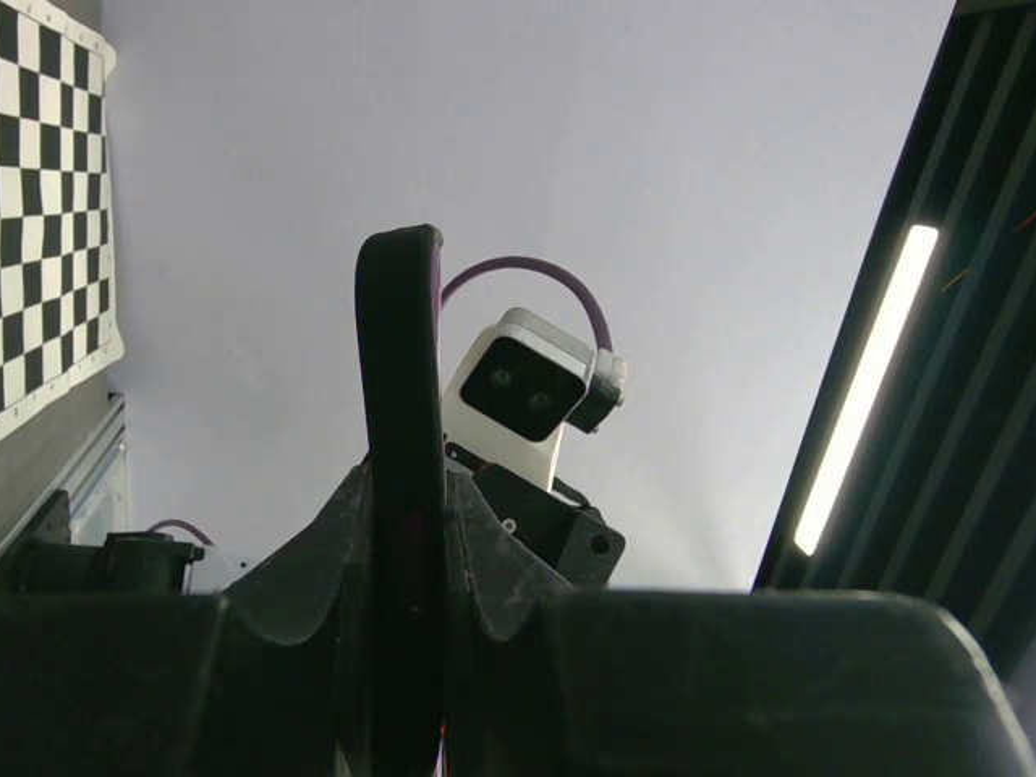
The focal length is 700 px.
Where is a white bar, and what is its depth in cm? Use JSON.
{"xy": [920, 242], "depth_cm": 220.4}
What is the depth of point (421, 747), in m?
0.109
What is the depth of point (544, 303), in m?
0.871
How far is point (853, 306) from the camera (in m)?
2.490
